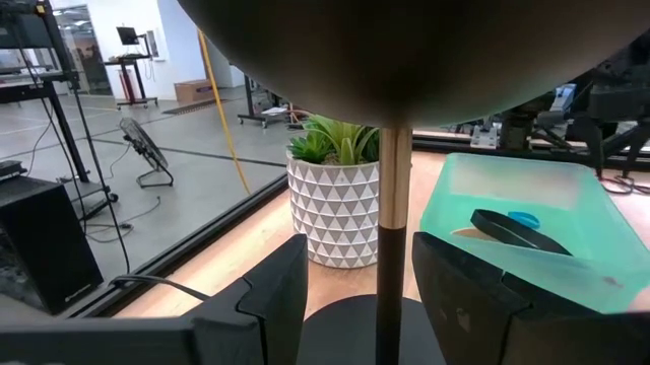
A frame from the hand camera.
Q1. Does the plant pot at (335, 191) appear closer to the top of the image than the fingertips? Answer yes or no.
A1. Yes.

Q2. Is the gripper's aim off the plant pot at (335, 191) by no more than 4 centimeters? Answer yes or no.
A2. no

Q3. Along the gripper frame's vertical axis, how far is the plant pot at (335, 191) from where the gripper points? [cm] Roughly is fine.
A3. Shift 7 centimeters down.

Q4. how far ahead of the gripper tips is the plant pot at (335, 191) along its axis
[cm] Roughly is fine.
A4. The plant pot at (335, 191): 23 centimeters.

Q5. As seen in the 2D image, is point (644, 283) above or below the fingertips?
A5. Point (644, 283) appears below the fingertips in the 2D image.

